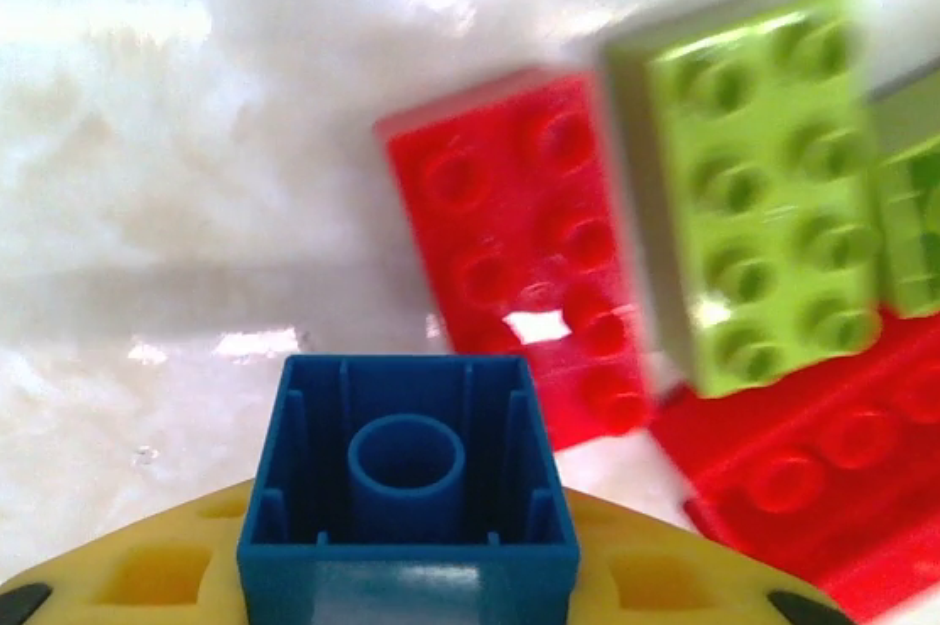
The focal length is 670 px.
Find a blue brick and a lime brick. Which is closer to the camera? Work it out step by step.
Blue brick: pixel (443, 514), depth ~ 7.5 cm
Lime brick: pixel (748, 139), depth ~ 10.1 cm
Compare the depths: 7.5 < 10.1
Answer: blue brick
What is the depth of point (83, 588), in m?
0.063
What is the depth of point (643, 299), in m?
0.131
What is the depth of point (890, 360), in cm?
11.7
